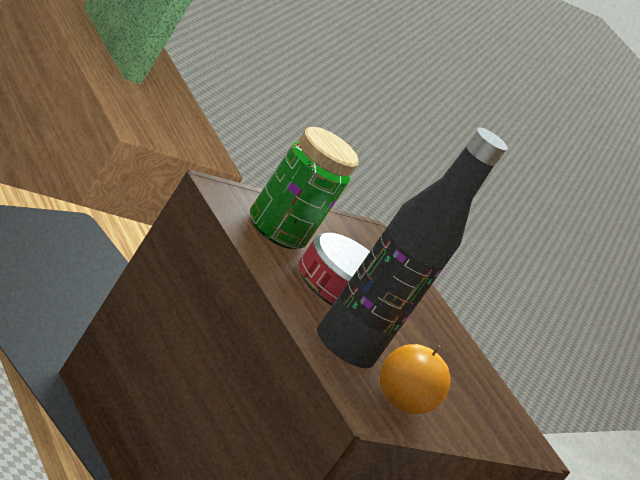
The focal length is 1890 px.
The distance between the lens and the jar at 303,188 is 1.72 m.
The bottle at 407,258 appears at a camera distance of 1.59 m.
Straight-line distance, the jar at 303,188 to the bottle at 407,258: 0.17 m.
